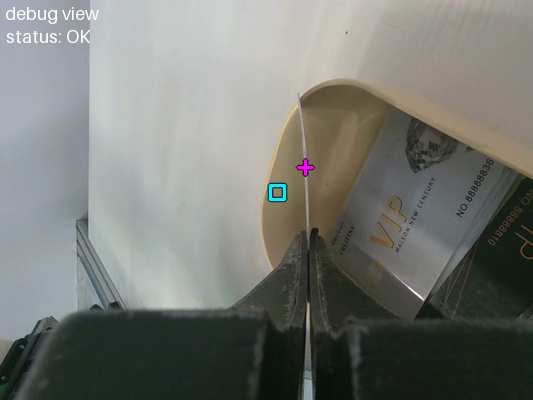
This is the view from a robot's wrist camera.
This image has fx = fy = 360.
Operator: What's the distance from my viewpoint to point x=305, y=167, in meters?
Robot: 0.172
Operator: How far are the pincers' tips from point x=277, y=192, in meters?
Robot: 0.036
